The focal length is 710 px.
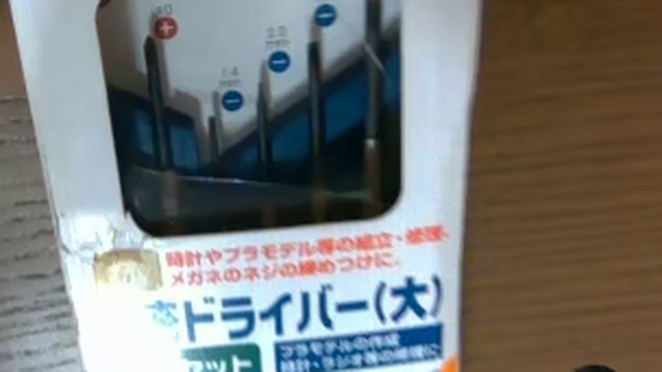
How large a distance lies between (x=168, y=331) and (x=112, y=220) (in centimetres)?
2.5

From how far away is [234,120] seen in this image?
0.438ft

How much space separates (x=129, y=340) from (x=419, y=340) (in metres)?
0.056

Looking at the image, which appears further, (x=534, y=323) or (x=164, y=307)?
(x=534, y=323)

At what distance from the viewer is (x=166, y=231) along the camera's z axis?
0.411 ft

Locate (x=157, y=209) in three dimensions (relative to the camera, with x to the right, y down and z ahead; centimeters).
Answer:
(-3.1, 0.4, 12.5)

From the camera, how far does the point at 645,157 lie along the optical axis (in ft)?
0.539

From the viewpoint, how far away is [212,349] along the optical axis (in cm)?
13.5

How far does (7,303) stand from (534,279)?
11.9cm

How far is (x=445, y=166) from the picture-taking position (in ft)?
0.423

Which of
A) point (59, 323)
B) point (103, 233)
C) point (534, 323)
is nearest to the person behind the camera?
point (103, 233)

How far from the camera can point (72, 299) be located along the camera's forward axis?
126 millimetres

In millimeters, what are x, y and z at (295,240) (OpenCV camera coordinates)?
(-7, 10, 128)

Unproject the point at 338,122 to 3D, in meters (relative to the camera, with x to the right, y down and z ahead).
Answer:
(0.001, -0.012, 0.135)

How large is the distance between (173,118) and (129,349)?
1.77 inches

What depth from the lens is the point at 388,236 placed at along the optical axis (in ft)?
0.432

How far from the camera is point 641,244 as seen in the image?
17.3 cm

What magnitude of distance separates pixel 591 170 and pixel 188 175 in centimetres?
8.9

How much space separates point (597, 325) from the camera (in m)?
0.180

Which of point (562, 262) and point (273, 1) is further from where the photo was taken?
point (562, 262)

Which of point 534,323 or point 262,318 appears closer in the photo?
point 262,318

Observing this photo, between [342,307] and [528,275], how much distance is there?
0.054 metres

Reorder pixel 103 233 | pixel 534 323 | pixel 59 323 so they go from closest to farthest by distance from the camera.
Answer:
pixel 103 233 → pixel 59 323 → pixel 534 323
